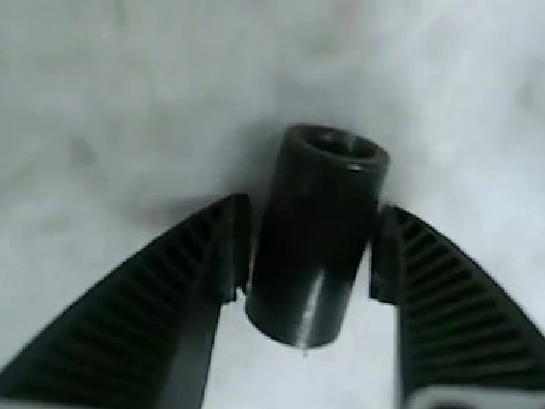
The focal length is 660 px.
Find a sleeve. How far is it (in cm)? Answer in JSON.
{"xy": [315, 225], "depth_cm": 11.9}
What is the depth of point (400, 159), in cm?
12.5
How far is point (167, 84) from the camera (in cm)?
12.1
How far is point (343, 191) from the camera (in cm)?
11.8
